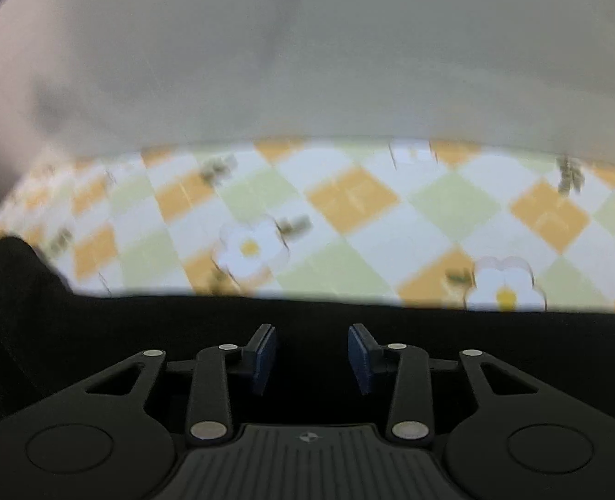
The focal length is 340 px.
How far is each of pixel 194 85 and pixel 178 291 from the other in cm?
18.1

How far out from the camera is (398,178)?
26.0 centimetres

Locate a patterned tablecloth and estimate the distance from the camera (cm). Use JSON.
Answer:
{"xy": [358, 220], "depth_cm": 24.5}

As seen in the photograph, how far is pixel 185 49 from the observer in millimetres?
239

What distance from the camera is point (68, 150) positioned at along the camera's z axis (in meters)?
0.381

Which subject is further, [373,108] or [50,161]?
[50,161]

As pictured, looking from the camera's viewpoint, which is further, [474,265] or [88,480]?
[474,265]

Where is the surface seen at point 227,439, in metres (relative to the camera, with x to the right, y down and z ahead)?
(-0.015, 0.035, 0.055)

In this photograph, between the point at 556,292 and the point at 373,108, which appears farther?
the point at 373,108

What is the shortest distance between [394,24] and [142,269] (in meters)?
0.264

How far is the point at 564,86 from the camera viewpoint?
175mm

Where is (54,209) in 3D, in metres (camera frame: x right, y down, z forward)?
(-0.330, -0.055, 0.354)

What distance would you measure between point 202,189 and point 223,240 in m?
0.071

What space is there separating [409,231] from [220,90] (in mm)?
200

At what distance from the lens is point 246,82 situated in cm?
26.1

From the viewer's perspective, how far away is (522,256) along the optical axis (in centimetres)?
19.8

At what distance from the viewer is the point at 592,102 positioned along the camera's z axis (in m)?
0.173

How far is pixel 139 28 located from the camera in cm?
22.2
